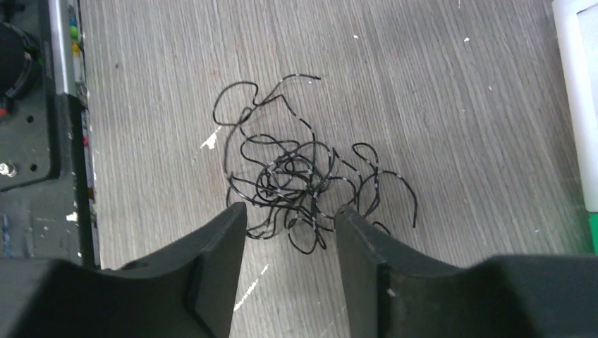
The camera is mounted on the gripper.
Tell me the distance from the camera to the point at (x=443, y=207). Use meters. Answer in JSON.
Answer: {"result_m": 0.191}
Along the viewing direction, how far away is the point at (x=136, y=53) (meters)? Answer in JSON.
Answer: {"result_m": 0.244}
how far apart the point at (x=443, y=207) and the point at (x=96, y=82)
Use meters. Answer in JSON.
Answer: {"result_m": 0.278}
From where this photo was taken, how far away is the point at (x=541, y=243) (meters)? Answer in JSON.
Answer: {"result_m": 0.179}
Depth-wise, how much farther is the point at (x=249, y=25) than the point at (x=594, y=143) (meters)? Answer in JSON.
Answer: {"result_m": 0.077}
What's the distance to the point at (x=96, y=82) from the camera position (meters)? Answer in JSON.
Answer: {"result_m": 0.247}
